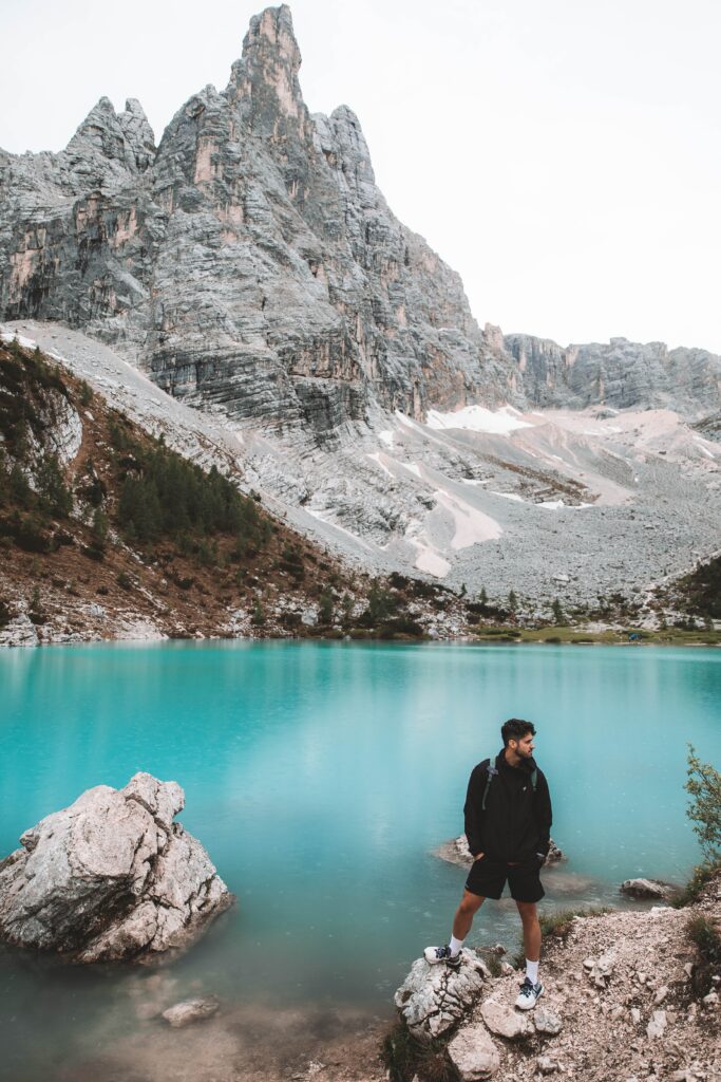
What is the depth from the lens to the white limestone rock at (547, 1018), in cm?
651.6
